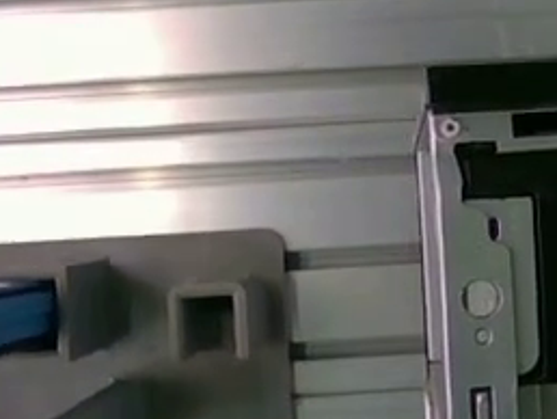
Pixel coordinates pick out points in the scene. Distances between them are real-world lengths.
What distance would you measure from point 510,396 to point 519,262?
0.105ft

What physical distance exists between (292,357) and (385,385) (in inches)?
1.68

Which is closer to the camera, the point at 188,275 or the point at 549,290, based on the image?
the point at 549,290

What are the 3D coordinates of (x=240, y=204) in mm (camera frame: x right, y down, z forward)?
(-16, -3, 384)

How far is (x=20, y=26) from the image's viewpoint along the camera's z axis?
1.304 ft

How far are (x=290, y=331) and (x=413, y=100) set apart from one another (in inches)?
4.52

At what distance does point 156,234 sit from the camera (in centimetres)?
38.5

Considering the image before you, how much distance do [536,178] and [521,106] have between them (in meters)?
0.018

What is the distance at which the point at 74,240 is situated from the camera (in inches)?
15.41

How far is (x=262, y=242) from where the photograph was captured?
0.378m

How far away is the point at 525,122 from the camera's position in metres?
0.203

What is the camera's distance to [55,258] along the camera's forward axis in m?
0.392

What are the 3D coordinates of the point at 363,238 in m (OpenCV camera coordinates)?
(0.038, 0.013, 0.376)

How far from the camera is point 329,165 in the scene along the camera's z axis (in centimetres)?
37.8

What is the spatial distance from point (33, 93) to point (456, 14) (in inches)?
7.50

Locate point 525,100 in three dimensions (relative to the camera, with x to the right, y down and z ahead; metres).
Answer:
(0.061, -0.027, 0.203)

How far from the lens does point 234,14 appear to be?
1.259ft

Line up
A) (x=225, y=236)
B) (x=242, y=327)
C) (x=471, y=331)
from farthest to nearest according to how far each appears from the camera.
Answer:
(x=225, y=236) → (x=242, y=327) → (x=471, y=331)

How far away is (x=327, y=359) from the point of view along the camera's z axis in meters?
0.378

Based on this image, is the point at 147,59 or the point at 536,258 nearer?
the point at 536,258

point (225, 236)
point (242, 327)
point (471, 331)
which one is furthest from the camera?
point (225, 236)

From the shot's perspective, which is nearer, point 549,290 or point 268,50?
point 549,290
